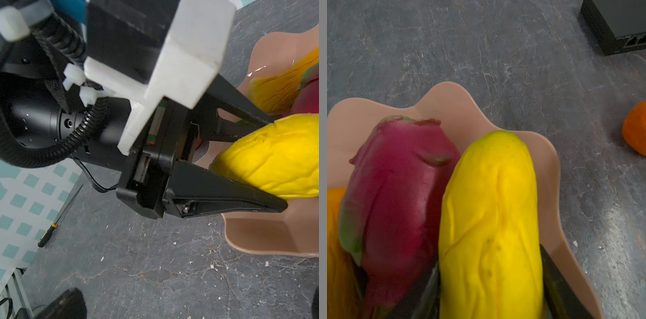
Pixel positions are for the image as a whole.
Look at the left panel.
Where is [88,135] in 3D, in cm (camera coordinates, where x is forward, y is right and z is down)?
(16.9, -4.5, -1.4)

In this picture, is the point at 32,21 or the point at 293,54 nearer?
the point at 32,21

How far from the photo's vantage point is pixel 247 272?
0.730 ft

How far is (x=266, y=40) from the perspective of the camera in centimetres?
27.9

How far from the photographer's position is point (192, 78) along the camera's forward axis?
0.093m

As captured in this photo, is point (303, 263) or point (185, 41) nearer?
point (185, 41)

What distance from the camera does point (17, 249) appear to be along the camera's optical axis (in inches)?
29.37

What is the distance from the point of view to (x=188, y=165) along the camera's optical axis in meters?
0.149

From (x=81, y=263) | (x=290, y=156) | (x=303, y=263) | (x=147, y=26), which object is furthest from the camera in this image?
(x=81, y=263)

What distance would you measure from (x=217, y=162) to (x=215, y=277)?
0.140 meters

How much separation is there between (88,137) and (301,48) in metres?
0.252

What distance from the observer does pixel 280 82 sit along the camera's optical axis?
0.240m

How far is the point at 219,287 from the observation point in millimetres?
238

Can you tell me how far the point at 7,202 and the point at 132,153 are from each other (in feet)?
2.311

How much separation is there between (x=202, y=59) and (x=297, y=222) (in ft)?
0.526

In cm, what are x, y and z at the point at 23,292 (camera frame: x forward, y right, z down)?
(61.5, -30.7, 29.0)

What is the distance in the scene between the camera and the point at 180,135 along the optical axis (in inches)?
6.13
